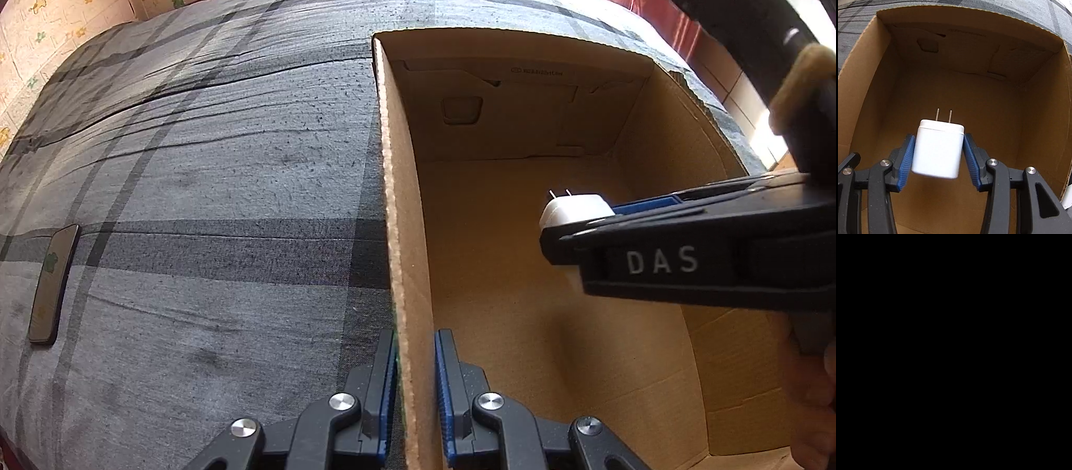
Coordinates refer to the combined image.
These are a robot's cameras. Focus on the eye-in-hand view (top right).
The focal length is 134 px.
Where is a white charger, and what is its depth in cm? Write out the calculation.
Position in the image: (938, 150)
Endpoints: (916, 139), (962, 146)
Size in pixels = √((962 − 916)² + (146 − 139)²) = 47 px
True size ≈ 3.9 cm
Distance from the camera = focal length × true size / size in pixels = 134 × 3.9 / 47 = 11.1 cm
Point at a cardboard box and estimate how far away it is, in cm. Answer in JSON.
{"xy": [840, 117], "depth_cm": 10.3}
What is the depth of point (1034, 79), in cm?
15.2
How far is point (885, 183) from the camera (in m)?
0.06
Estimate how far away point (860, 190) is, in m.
0.06
